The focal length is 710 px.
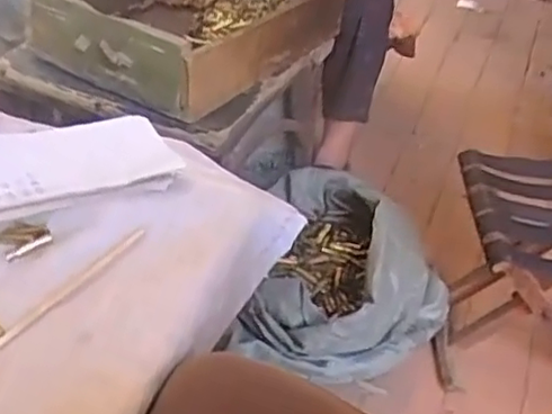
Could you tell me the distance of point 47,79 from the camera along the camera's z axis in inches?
42.89

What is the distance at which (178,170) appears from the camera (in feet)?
2.058

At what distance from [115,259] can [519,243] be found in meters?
0.746

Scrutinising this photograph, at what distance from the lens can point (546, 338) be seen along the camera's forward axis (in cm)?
120.5

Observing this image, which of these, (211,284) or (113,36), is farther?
(113,36)

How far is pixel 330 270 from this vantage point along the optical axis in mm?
1243

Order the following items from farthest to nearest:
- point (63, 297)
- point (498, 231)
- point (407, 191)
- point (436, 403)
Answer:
point (407, 191) > point (436, 403) > point (498, 231) > point (63, 297)

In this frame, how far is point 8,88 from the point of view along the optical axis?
1.106 meters

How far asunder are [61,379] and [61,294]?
0.081 metres

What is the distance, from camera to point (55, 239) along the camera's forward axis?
1.880ft

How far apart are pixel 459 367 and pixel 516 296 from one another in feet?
0.523

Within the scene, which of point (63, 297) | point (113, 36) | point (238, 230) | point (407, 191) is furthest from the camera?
point (407, 191)

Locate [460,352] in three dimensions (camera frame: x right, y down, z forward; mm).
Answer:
(311, 247, 1242)

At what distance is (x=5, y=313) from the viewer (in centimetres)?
50.9

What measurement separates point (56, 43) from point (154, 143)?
1.678 feet

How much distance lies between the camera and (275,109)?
1.358 m

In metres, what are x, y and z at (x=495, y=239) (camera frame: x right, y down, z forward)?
(0.324, 0.047, 1.088)

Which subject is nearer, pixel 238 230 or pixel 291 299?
pixel 238 230

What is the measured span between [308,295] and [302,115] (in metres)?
0.378

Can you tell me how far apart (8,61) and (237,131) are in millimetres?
407

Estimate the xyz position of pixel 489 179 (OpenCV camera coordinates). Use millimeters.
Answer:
(350, -46, 1204)

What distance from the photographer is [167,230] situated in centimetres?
58.3
